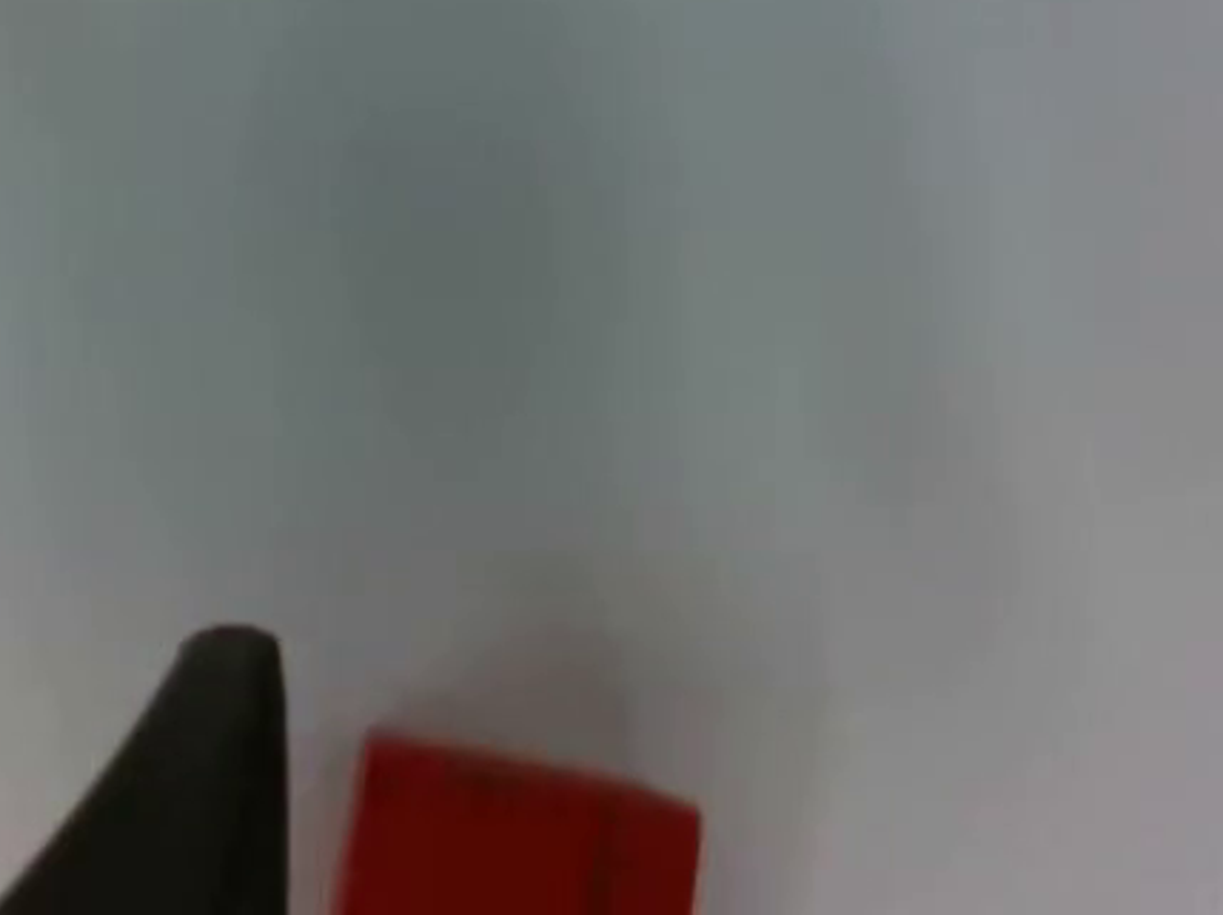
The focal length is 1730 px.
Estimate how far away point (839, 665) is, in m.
0.296
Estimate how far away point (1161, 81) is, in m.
0.332
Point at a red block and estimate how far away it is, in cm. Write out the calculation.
Pixel: (523, 848)
Edge pixels: (352, 823), (699, 823)
Apparent span = 699 − 352 = 347 px
Physical span ≈ 5.1 cm
Depth = focal length × physical span ÷ apparent span = 1730 × 5.1 ÷ 347 = 25.4 cm
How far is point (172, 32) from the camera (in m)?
0.336
